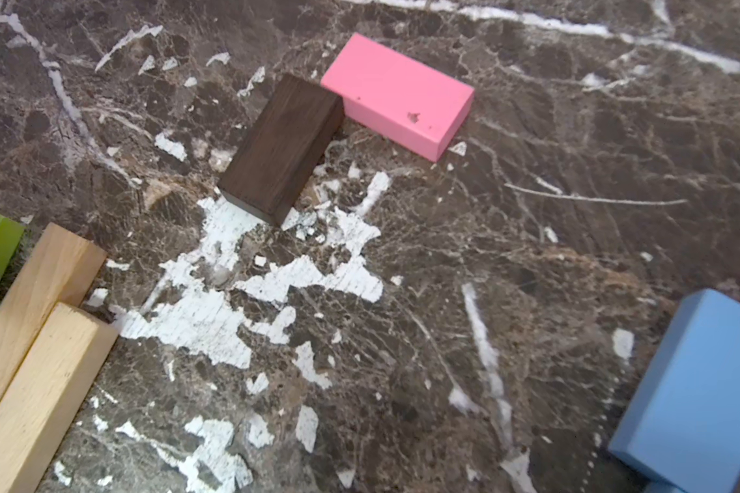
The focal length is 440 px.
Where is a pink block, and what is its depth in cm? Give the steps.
Location: (406, 99)
Edges: (333, 63), (458, 127)
Apparent size = sqrt((458 - 333)**2 + (127 - 63)**2) = 140 px
Real size ~ 6.2 cm
Depth = focal length * real size / apparent size = 440 * 6.2 / 140 = 19.5 cm
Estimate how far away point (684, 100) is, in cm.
18.1
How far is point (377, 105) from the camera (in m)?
0.187
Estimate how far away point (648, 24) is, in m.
0.194
